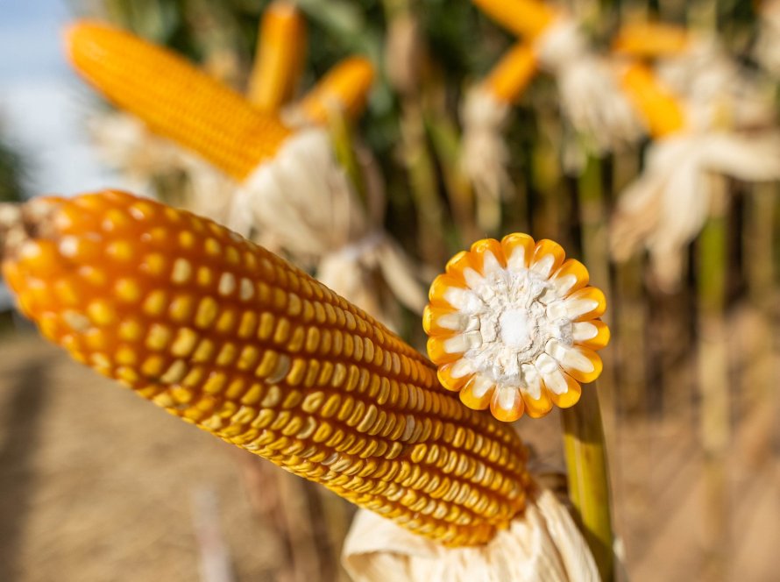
<question>Is the yellow corn cob located at (175, 97) at less than 10 inches from the camera?</question>
<answer>no</answer>
<question>Which is closer to the camera if you compare the cut corn cob end located at (515, 326) and the dried corn husk located at (322, 224)?</question>
<answer>the cut corn cob end</answer>
<question>Depth estimate for the spot at pixel (717, 155), please.</question>
<answer>roughly 18.2 inches</answer>
